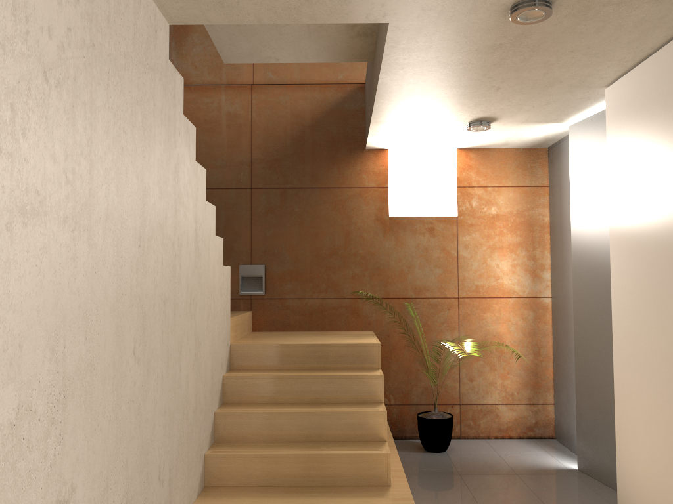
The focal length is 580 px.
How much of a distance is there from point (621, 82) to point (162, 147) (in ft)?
8.41

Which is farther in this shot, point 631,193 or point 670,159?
point 631,193

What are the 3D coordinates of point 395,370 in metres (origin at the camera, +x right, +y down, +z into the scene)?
(0.51, 1.02, 5.04)

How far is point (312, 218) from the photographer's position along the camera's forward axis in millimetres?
5112

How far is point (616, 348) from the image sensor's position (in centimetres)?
341

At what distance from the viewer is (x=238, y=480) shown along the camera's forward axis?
10.8 ft

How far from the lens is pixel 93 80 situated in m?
1.83

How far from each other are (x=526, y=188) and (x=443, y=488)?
2653 millimetres

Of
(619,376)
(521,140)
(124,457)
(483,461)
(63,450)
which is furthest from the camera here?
(521,140)

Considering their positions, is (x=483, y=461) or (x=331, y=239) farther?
(x=331, y=239)

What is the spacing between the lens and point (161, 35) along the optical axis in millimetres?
2534

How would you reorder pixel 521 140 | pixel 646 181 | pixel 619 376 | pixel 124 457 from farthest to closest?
pixel 521 140
pixel 619 376
pixel 646 181
pixel 124 457

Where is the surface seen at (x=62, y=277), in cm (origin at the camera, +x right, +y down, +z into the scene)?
(-76, 7, 162)

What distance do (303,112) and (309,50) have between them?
1.46 m

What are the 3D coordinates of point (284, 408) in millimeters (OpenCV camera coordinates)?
(-322, 978, 3636)

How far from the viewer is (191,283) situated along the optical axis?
3.02 meters

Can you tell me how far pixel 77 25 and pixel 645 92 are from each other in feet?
9.00

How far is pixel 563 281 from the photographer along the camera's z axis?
15.7ft

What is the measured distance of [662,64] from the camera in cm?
290

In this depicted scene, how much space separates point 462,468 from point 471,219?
2067 millimetres

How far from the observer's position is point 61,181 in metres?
1.62

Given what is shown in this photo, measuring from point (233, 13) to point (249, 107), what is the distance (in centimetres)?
265

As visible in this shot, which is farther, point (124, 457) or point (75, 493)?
point (124, 457)
